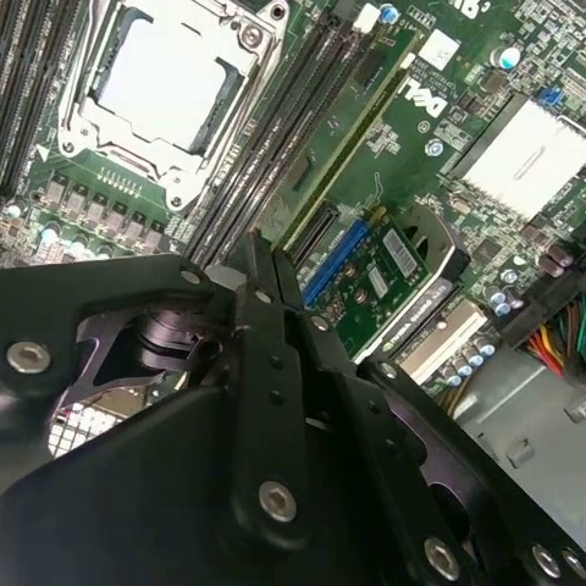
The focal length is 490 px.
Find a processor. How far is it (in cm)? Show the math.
Position in the image: (164, 84)
Edges: (137, 135), (189, 32)
Size in pixels = sqrt((189 - 137)^2 + (135 - 32)^2) = 115 px
Real size ≈ 4.7 cm
Distance = focal length * real size / size in pixels = 490 * 4.7 / 115 = 20.0 cm
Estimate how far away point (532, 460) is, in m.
0.241
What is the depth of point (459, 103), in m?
0.212
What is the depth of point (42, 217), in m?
0.245
